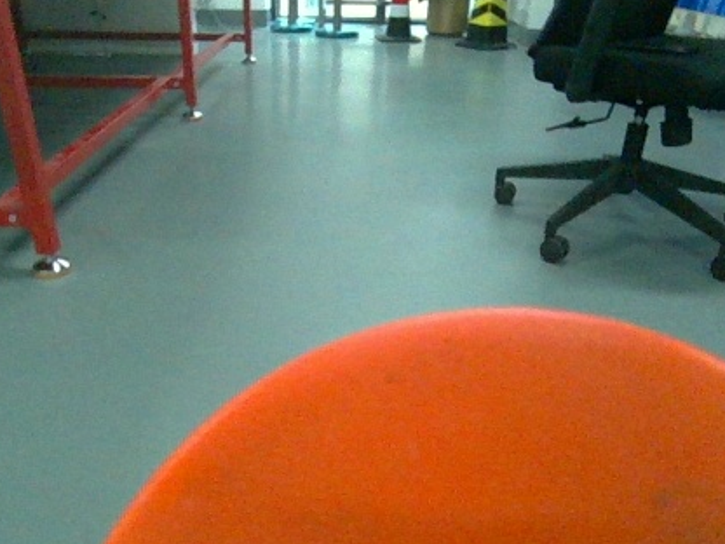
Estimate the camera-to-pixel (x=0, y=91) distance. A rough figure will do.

~127 cm

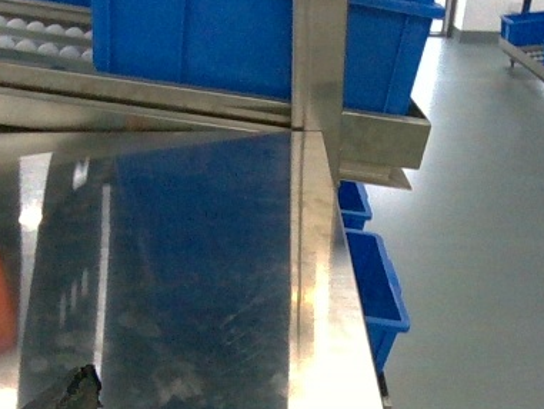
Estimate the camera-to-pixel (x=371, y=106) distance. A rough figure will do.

~83 cm

